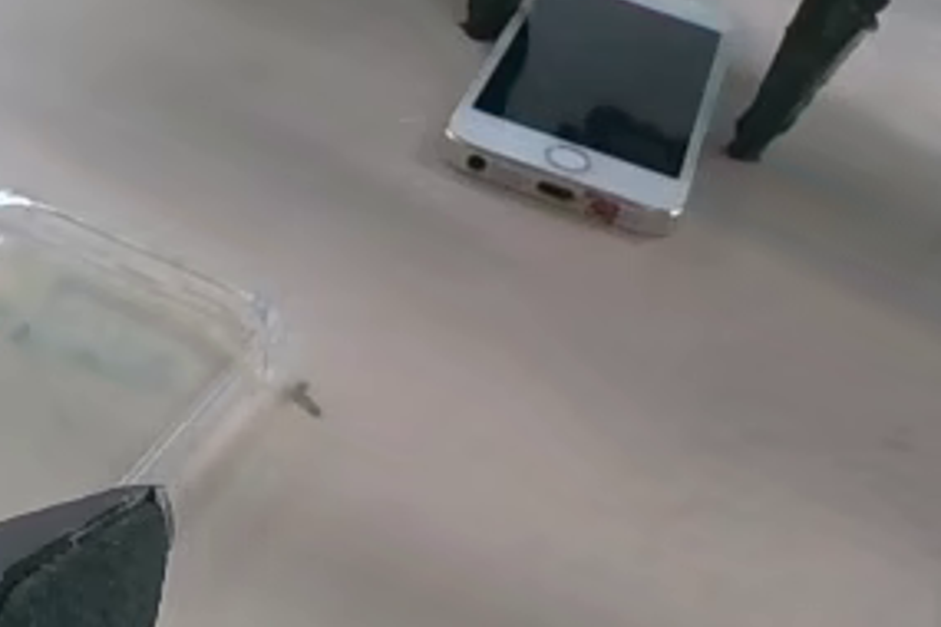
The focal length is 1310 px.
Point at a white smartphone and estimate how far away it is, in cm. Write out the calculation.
Location: (582, 113)
Endpoints: (488, 58), (704, 130)
Span in the image = sqrt((704 - 488)**2 + (130 - 58)**2) = 228 px
Real span ~ 5.2 cm
Depth = focal length * real span / span in the image = 1310 * 5.2 / 228 = 29.9 cm
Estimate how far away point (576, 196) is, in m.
0.271
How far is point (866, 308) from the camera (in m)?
0.273
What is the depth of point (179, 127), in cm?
25.6
